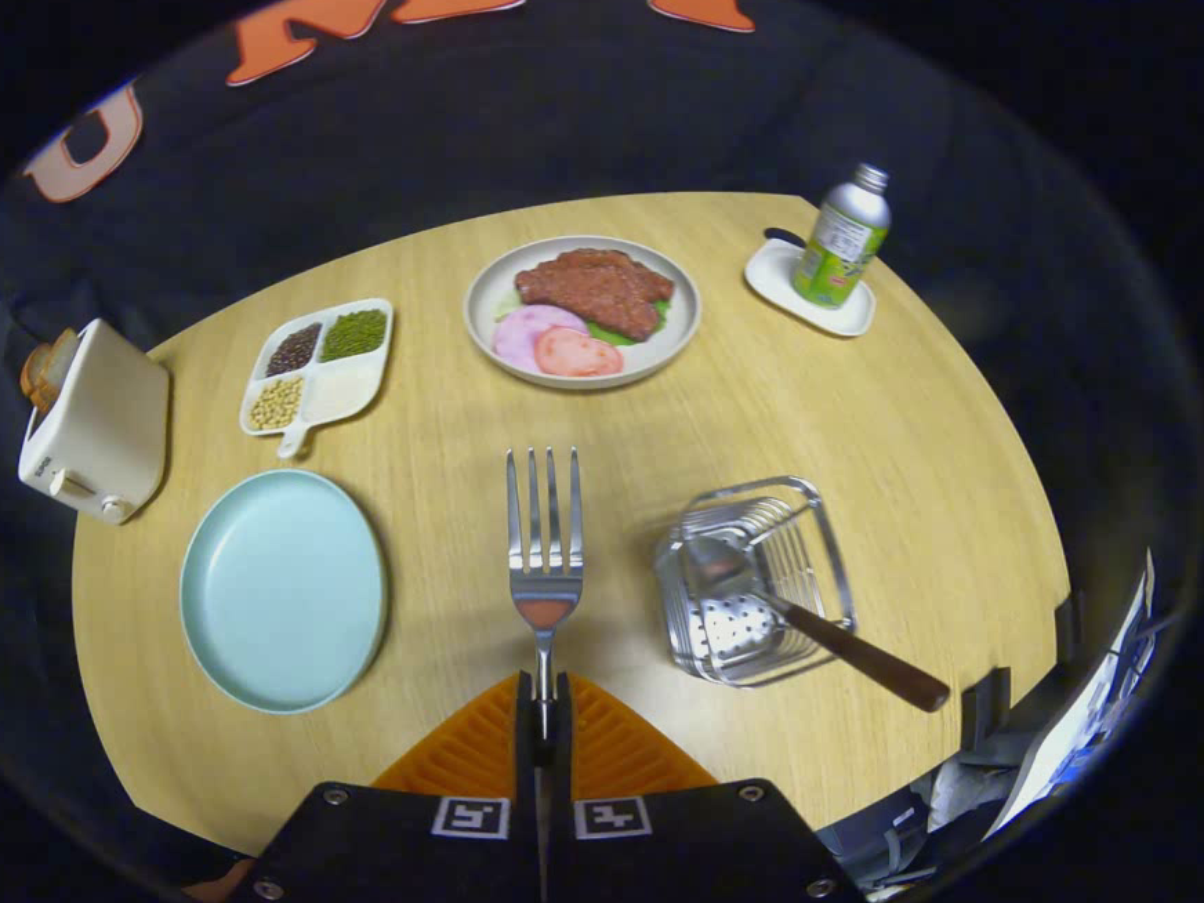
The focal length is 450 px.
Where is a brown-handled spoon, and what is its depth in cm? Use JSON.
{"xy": [721, 576], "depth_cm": 26.1}
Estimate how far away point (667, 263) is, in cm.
35.8
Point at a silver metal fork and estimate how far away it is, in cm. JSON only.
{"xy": [550, 610], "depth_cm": 14.9}
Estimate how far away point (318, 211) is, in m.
0.45
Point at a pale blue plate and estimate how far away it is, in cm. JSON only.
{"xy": [279, 579], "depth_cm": 30.8}
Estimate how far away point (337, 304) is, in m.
0.44
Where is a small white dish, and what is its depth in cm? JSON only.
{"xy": [844, 321], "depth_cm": 35.2}
